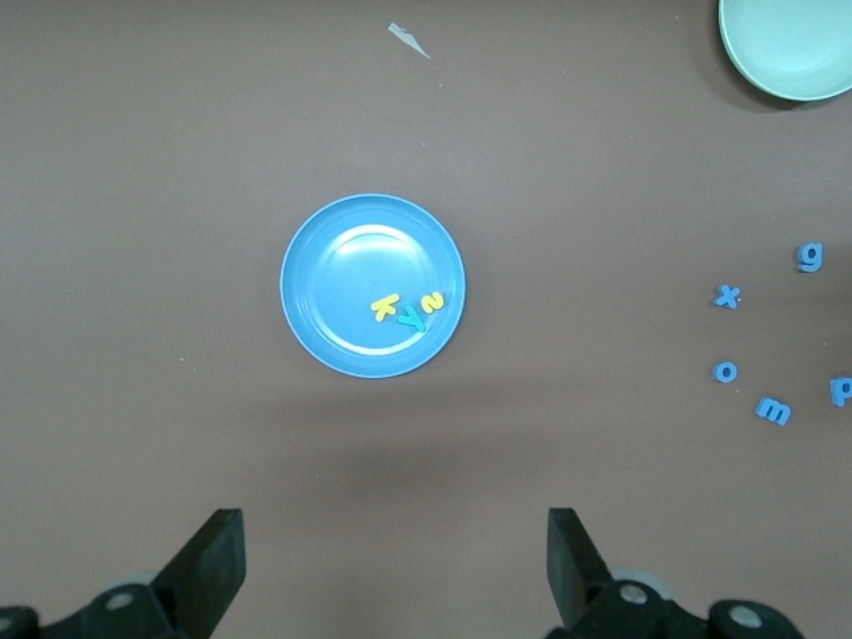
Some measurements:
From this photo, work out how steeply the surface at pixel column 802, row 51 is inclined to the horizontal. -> 1°
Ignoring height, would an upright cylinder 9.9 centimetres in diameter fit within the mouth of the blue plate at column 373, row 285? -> Yes
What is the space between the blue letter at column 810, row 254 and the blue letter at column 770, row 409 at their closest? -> 15.2 centimetres
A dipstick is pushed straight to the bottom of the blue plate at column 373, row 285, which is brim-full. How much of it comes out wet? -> 1.8 centimetres
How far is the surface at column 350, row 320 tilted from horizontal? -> 2°
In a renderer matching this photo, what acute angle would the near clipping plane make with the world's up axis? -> 84°
